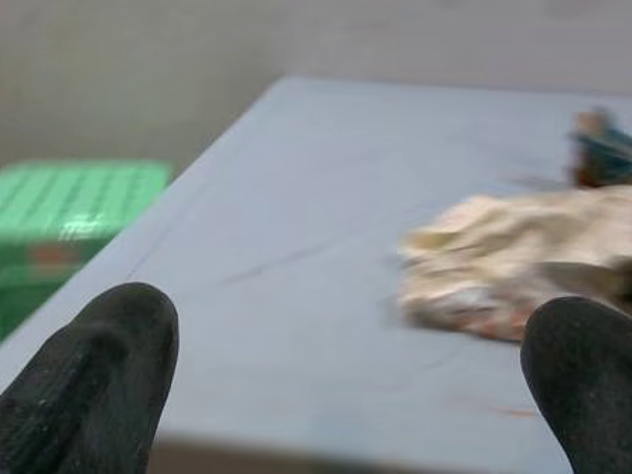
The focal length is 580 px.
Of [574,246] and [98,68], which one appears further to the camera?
[98,68]

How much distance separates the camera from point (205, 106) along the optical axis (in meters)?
0.909

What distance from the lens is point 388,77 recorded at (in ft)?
2.941

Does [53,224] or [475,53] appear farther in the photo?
[475,53]

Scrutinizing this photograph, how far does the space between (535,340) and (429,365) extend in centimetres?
14.1

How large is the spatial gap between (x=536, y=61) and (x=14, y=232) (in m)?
0.766

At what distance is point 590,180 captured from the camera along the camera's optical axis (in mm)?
396

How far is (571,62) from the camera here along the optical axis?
0.889 m

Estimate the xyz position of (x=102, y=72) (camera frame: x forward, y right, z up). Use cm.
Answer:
(89.3, -32.8, 25.1)

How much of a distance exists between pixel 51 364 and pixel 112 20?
0.910 meters

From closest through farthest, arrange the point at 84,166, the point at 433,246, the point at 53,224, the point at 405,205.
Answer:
the point at 433,246 → the point at 405,205 → the point at 53,224 → the point at 84,166

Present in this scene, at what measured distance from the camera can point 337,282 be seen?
11.87 inches

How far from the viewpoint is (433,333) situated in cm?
26.0

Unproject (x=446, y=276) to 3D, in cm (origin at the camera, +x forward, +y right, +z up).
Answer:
(27.1, 6.1, -1.9)

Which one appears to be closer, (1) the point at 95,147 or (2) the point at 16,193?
(2) the point at 16,193

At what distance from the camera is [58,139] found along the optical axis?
0.929 meters

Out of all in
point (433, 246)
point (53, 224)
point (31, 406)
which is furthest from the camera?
point (53, 224)

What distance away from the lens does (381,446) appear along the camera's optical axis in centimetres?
19.6

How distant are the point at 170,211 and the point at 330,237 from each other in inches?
4.43

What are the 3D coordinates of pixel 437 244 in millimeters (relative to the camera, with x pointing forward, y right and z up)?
(315, 66, -4)

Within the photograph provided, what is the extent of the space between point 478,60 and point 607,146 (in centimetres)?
54.5

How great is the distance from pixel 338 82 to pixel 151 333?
2.735 ft

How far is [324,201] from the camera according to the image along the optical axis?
0.413 metres
